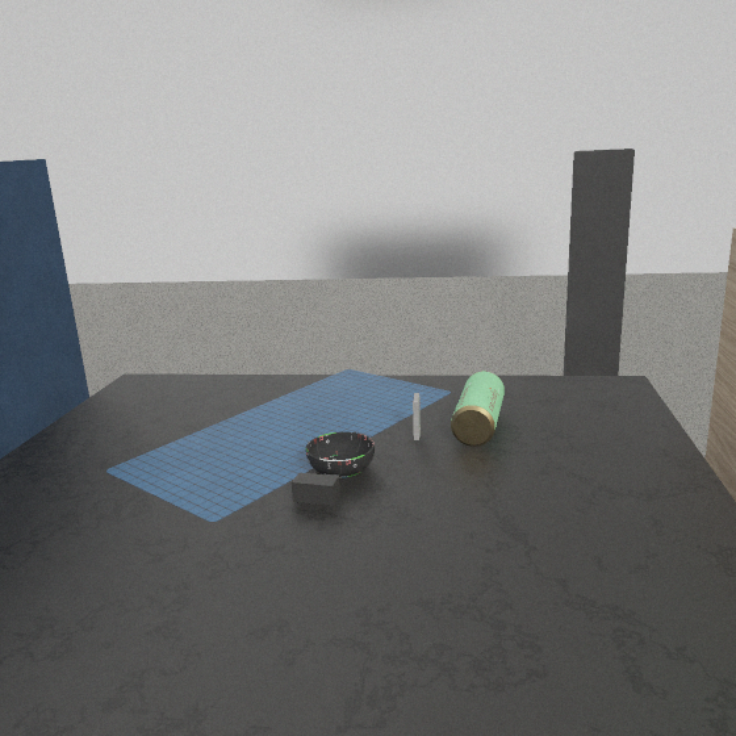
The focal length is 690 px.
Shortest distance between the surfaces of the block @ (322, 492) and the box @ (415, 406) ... 6.2 in
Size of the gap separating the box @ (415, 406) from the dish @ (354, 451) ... 2.7 in
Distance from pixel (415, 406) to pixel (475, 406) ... 2.9 in
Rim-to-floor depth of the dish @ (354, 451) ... 1.0 in
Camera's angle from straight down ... 72 deg
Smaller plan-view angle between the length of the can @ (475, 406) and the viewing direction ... 16 deg
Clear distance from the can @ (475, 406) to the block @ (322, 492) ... 6.8 in
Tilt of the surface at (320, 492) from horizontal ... 89 deg
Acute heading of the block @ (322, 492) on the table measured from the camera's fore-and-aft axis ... 73 deg
